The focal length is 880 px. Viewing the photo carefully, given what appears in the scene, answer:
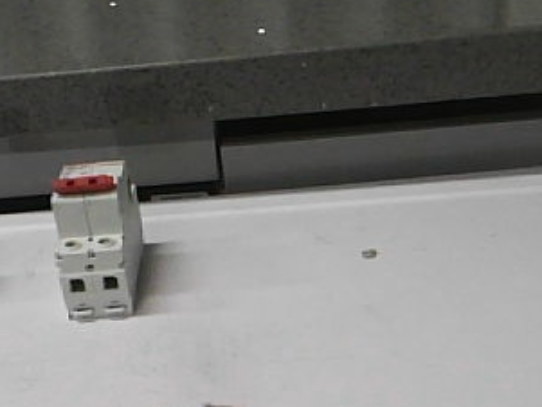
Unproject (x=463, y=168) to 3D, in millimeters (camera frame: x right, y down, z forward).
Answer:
(122, -22, 581)

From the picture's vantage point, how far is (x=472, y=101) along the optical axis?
0.572m

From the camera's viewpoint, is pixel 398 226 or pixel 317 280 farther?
pixel 398 226

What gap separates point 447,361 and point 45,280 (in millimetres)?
228

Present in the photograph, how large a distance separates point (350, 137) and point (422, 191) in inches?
2.20

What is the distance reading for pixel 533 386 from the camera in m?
0.395

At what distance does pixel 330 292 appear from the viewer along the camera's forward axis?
47.0cm

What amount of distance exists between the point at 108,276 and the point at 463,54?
0.243m

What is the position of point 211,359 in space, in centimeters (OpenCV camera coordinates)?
(-2.9, 7.5, 42.6)

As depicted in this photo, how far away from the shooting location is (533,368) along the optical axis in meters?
0.406

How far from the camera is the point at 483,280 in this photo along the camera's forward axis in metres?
0.471

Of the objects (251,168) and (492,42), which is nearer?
(492,42)

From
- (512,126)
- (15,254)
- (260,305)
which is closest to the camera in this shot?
(260,305)

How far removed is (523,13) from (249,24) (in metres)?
0.167

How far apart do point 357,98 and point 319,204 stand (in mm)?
69

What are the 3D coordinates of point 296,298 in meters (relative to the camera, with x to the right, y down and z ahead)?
(0.013, 0.050, 0.467)

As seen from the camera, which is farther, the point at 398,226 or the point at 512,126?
the point at 512,126

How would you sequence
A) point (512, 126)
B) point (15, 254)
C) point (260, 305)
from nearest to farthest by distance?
point (260, 305), point (15, 254), point (512, 126)

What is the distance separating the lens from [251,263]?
502mm

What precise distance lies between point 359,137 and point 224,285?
146 mm

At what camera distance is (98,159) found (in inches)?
22.40

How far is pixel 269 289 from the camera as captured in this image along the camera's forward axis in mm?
478

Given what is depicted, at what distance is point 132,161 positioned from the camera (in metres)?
0.569
